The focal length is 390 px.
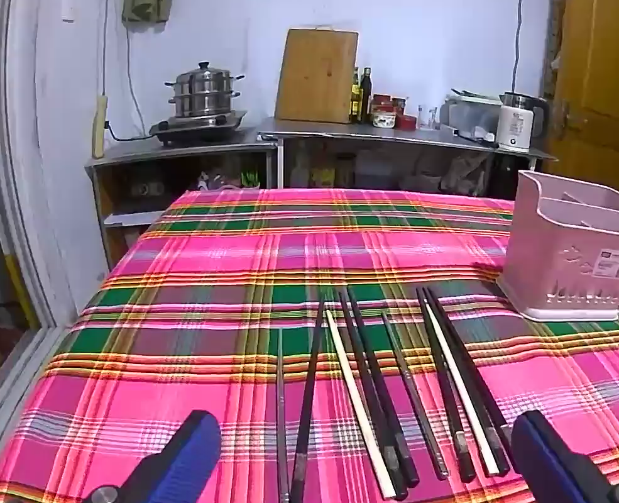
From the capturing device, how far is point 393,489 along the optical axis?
0.640 feet

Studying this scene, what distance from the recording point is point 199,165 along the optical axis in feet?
4.824

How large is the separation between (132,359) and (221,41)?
1693 mm

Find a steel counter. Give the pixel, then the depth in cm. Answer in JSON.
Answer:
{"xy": [384, 131], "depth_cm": 149.8}

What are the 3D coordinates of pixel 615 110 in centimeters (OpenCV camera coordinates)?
(140.9, -75.2, 133.4)

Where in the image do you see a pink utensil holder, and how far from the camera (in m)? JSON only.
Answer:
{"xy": [573, 258], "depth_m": 0.324}

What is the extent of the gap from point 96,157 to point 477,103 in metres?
1.570

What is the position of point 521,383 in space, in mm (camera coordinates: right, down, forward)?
(174, 106, 270)

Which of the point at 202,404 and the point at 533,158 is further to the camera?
the point at 533,158

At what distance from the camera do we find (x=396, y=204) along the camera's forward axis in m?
0.679

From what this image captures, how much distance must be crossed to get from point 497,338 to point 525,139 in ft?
4.333

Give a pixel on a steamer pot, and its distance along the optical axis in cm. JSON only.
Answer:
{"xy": [202, 97], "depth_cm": 138.7}

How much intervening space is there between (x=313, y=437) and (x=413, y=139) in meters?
1.280

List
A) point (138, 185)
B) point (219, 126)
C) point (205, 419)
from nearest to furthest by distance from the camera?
point (205, 419)
point (219, 126)
point (138, 185)

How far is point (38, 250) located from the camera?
111.4 cm

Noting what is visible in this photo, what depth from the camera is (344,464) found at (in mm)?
217

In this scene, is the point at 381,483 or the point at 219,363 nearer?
the point at 381,483

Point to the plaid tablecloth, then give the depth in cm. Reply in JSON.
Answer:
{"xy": [308, 258], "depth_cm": 47.3}

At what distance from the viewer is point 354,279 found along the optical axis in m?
0.428

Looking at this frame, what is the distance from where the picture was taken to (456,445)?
0.724ft

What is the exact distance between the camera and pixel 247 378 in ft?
0.951
